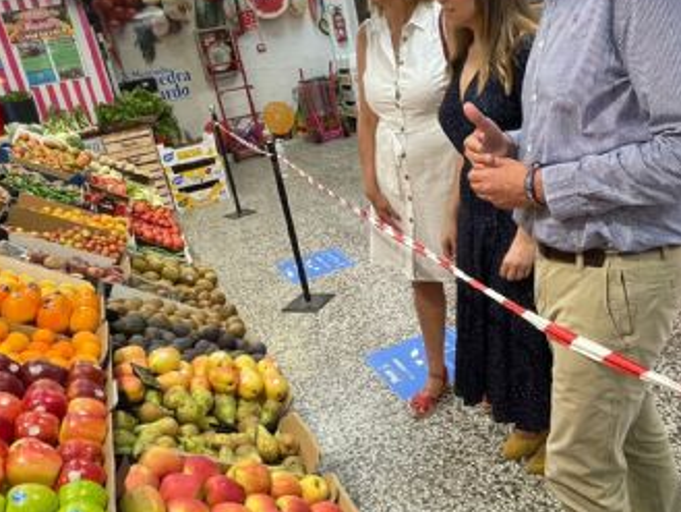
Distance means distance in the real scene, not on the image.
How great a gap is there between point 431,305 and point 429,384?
1.30 feet

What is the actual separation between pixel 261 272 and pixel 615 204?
14.0ft

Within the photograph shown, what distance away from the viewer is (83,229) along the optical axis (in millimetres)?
4368

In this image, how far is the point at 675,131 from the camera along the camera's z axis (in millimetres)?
1042

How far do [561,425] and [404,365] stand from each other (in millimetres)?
2051

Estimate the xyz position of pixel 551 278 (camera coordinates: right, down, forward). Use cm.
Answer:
(44, 5, 134)

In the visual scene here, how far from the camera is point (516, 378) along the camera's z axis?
233 centimetres

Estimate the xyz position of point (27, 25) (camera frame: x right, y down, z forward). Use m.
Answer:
(-4.94, -3.66, 11.12)

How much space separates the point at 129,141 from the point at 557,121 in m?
7.59

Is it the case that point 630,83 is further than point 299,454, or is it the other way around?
point 299,454

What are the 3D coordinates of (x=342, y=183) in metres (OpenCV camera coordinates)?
(0.05, -0.85, 7.89)

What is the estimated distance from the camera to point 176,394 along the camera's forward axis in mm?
2456

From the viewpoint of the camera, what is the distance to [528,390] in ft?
7.57

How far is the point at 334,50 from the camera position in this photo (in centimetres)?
1355

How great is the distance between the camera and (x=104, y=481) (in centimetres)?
165

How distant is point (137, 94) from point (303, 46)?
15.8 feet

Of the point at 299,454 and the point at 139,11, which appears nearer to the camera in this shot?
the point at 299,454

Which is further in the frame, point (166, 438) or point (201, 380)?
point (201, 380)

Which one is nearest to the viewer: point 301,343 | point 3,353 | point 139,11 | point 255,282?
point 3,353

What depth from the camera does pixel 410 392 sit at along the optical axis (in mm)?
3089

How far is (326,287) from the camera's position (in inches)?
183

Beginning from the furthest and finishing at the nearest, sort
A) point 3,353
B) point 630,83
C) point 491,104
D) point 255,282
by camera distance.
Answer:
1. point 255,282
2. point 3,353
3. point 491,104
4. point 630,83

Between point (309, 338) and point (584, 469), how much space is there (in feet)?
8.82
